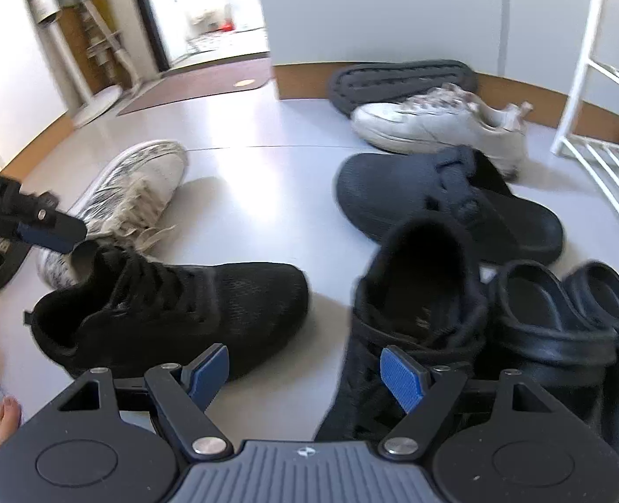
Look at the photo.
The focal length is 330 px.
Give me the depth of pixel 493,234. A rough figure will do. 297 mm
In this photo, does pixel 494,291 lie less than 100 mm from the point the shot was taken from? no
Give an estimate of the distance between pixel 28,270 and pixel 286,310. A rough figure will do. 539 mm
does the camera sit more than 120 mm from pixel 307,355 yes
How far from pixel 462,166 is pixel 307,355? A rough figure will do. 244 mm
